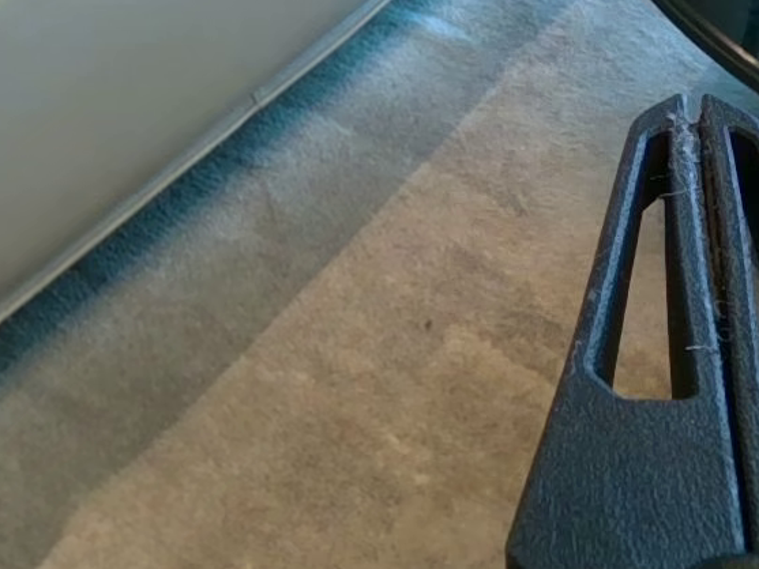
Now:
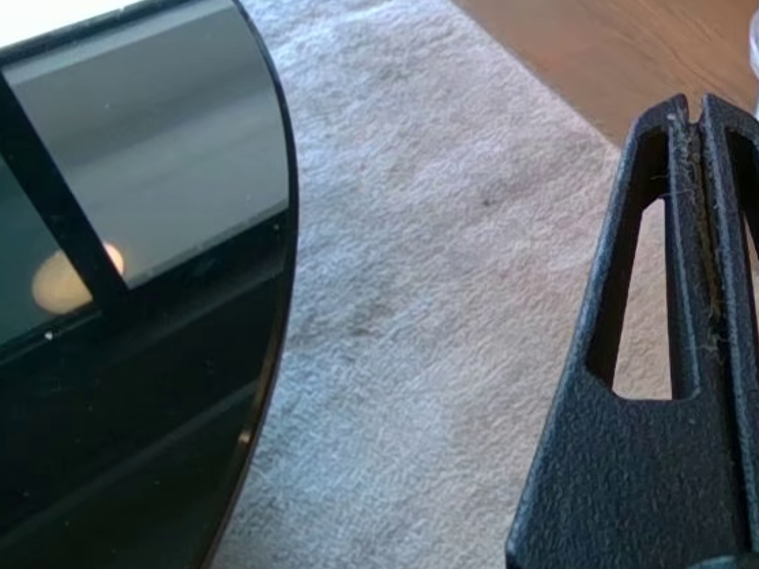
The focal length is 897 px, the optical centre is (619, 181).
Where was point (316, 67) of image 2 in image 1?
hidden
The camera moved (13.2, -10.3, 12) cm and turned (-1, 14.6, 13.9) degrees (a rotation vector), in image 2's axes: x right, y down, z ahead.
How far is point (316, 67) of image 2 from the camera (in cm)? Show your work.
Match in image 1: hidden, so can't triangulate
Depth by eye ≈ 119.7 cm
